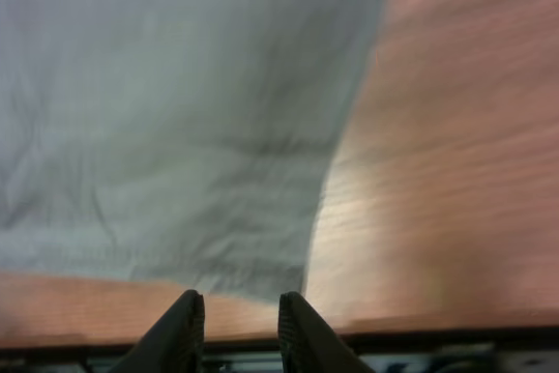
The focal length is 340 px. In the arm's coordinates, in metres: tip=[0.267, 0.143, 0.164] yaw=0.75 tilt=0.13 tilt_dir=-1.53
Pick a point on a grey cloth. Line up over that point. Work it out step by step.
Grey cloth: at (129, 120)
Spot straight below the gripper: (261, 118)
Gap right in the picture ≈ -0.096 m
Gap up in the picture ≈ -0.005 m
Picture right, in the arm's axes = (cos(yaw), sin(yaw)) = (cos(0.75), sin(0.75)) = (0.732, 0.682)
Picture up, in the arm's axes = (-sin(yaw), cos(yaw)) = (-0.682, 0.732)
Move = gap right × picture right + gap up × picture up = -0.096 × (0.732, 0.682) + (-0.005) × (-0.682, 0.732) = (-0.067, -0.069) m
Target = tip + move = (0.267, 0.143) + (-0.067, -0.069) = (0.200, 0.074) m
Distance to move = √((-0.067)² + (-0.069)²) = 0.096 m
Lined up before the move (within 0.02 m)? 0.096 ≥ 0.02, so no
